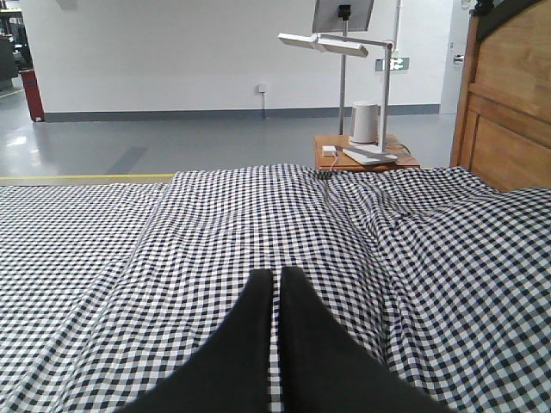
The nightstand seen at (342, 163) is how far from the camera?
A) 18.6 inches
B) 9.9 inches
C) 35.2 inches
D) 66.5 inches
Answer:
D
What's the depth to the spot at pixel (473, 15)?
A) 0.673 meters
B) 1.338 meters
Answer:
B
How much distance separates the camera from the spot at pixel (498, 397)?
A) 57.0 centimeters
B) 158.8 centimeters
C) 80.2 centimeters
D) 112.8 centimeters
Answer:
A
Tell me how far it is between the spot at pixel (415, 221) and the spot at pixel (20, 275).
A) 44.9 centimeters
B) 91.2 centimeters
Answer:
B
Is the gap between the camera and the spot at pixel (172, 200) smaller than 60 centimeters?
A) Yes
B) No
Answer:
B
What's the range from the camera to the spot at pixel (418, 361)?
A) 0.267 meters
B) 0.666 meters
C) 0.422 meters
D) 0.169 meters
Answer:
B
